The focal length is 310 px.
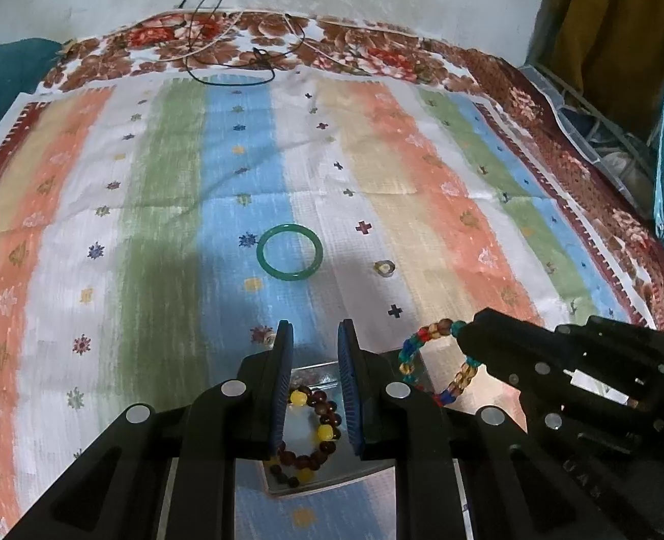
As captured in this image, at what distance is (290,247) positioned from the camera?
0.353 m

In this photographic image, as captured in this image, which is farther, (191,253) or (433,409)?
(191,253)

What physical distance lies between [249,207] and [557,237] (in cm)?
56.8

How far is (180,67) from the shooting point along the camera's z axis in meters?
0.547

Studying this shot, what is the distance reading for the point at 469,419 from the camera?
0.230 ft

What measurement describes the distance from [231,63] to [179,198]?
46.4cm

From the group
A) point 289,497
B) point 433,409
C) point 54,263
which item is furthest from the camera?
point 54,263

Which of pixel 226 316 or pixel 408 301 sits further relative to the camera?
pixel 408 301

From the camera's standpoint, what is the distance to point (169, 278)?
0.296m

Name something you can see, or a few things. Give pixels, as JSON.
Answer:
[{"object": "bright bead bracelet", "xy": [409, 347]}]

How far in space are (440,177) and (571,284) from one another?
0.309 m

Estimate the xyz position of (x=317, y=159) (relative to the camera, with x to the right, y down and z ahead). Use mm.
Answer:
(-20, -163, 443)

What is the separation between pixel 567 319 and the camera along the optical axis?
1.265 feet

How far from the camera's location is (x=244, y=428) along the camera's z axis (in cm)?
6.9

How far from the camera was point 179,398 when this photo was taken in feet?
0.761

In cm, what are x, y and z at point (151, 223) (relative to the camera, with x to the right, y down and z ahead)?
(-21.5, -5.4, 32.6)

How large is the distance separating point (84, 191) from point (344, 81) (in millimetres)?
592

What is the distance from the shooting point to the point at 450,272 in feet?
1.262
